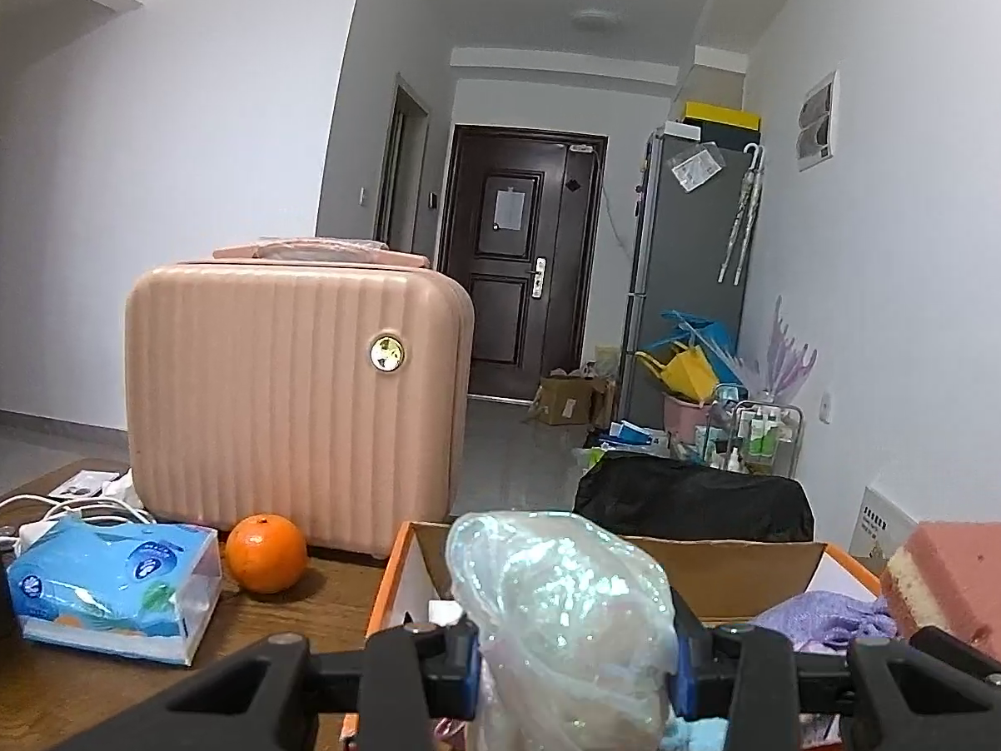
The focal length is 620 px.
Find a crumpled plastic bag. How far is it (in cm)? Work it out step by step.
Pixel: (565, 624)
Edges: (479, 642), (676, 639)
Apparent size = √((676 − 479)² + (642 − 639)²) = 197 px
Real size ≈ 3.6 cm
Distance = focal length × real size / apparent size = 620 × 3.6 / 197 = 11.3 cm
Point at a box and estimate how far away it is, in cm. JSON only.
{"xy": [761, 568], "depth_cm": 46.4}
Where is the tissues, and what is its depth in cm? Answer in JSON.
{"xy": [116, 589], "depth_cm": 29.3}
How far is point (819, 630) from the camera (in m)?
0.364
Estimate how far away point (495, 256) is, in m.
4.609
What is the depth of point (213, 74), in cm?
217.9
